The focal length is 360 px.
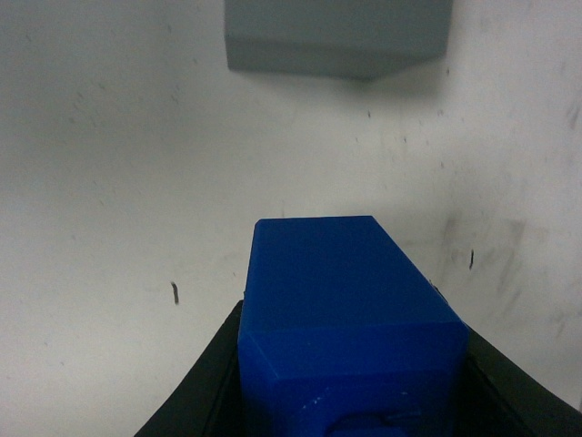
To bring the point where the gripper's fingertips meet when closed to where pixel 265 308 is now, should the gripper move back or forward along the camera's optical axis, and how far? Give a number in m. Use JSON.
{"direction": "back", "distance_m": 0.024}

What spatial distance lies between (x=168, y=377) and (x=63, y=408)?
0.236ft

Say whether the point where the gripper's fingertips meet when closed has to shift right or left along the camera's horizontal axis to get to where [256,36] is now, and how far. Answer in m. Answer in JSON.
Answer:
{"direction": "left", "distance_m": 0.021}

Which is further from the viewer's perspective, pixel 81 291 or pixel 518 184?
pixel 518 184

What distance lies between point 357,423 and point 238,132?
0.180m

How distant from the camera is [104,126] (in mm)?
203

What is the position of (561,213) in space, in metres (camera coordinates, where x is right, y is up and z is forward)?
(0.205, 0.007, 0.272)

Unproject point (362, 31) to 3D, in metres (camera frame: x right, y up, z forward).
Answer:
(0.028, 0.075, 0.141)

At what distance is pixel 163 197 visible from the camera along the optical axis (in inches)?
8.59

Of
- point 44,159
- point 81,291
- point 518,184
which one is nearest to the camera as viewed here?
point 44,159

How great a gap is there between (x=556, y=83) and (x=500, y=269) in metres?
0.136

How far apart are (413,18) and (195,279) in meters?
0.187

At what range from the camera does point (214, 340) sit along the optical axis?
7.8 centimetres

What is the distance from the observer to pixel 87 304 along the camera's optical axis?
0.745ft

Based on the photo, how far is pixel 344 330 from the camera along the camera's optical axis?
0.069 meters

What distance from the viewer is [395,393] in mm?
69

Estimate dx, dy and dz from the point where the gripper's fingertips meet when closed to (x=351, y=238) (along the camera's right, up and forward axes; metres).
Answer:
(0.011, 0.018, 0.011)

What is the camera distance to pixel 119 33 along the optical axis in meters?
0.193

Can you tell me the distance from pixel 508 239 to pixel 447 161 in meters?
0.083

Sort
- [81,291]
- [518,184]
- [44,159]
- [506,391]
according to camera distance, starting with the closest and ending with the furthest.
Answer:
[506,391]
[44,159]
[81,291]
[518,184]

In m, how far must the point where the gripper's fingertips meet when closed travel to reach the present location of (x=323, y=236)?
0.023

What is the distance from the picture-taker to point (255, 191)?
0.747 ft

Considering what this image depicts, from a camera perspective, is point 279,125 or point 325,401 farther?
point 279,125

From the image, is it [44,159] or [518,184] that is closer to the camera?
[44,159]

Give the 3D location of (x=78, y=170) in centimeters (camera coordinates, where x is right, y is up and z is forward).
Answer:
(-12.2, 3.0, 20.6)

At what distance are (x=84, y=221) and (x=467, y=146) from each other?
25.0 centimetres

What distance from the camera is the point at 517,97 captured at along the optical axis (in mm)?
241
